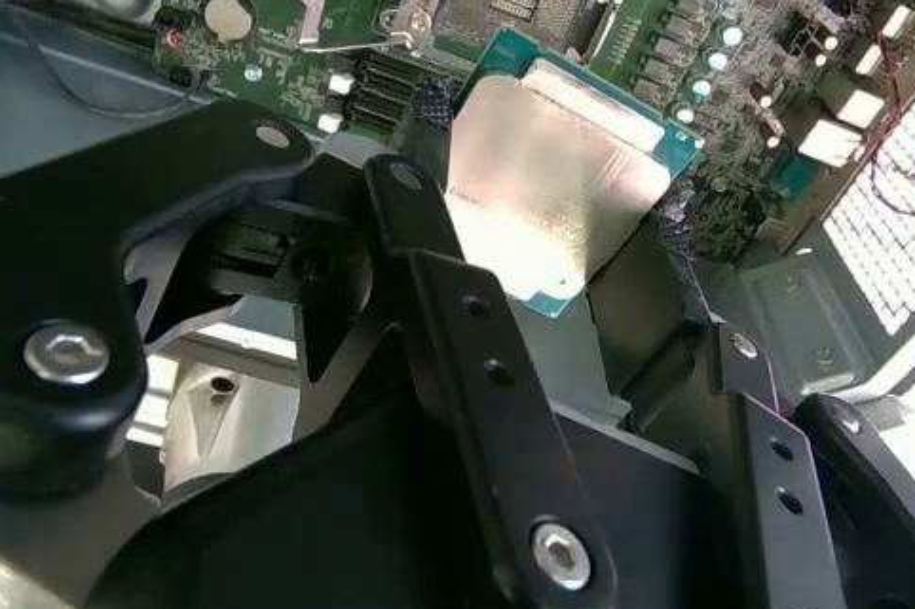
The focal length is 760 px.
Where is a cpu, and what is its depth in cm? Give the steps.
Pixel: (560, 184)
Edges: (454, 118), (631, 235)
Size in pixels = sqrt((631 - 454)^2 + (235 - 118)^2) = 212 px
Real size: about 4.2 cm
Distance from the camera = focal length * real size / size in pixels = 760 * 4.2 / 212 = 15.1 cm
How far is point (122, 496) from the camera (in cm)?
6.5
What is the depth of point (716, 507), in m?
0.084
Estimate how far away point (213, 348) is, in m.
0.238
